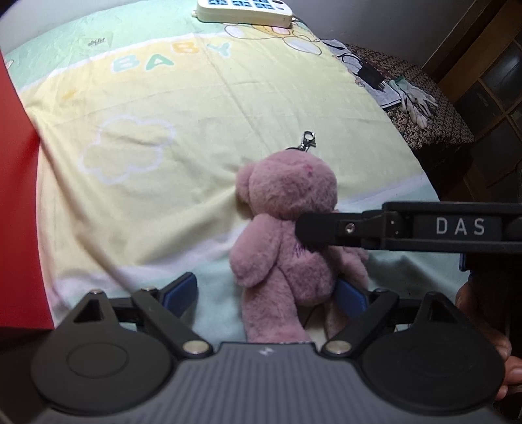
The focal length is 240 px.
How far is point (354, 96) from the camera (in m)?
0.294
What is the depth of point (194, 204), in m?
0.179
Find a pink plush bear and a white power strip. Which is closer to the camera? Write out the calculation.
Pink plush bear: pixel (280, 276), depth ≈ 13.8 cm
White power strip: pixel (256, 12), depth ≈ 29.8 cm
Comparison: 13.8 < 29.8
Answer: pink plush bear
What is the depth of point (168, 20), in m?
0.283
